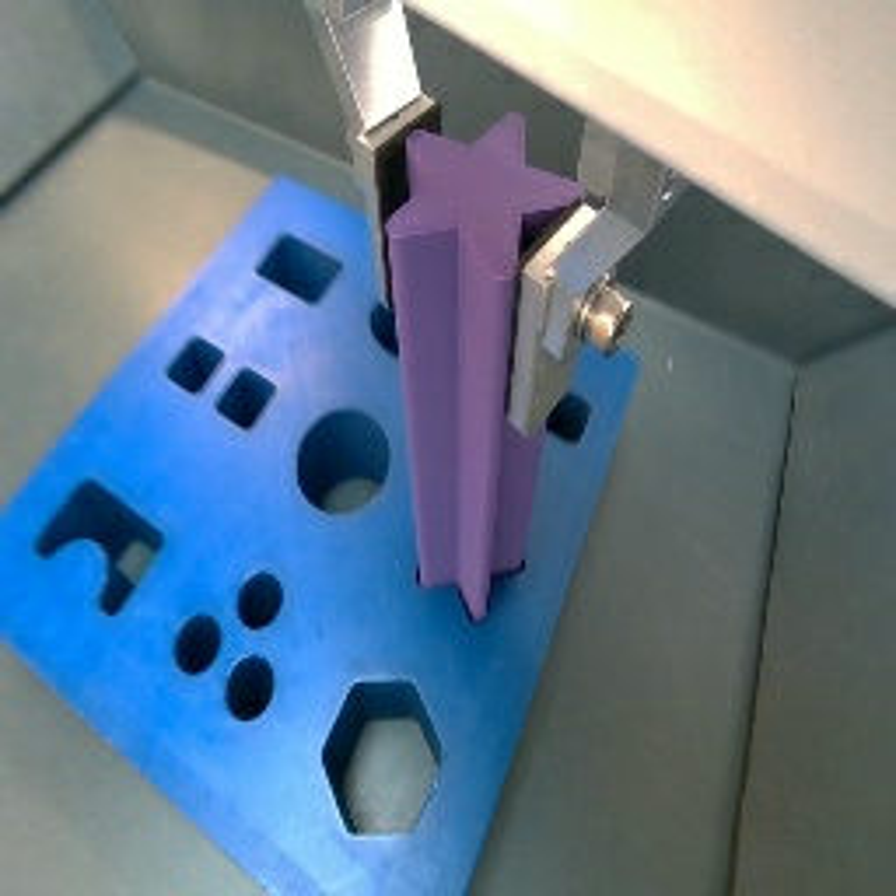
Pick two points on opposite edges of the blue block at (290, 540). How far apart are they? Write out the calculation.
Actual size ≈ 22.5 cm
Edges: (75, 427), (537, 670)
Size in the image = √((537 - 75)² + (670 - 427)²) = 522 px
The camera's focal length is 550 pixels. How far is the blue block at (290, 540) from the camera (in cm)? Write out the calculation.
Depth = focal length · actual size / size in the image = 550 · 22.5 / 522 = 23.7 cm
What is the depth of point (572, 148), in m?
0.320
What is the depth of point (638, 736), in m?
0.249
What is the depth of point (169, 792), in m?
0.193
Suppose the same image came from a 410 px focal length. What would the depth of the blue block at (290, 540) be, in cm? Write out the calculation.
Depth = focal length · actual size / size in the image = 410 · 22.5 / 522 = 17.7 cm
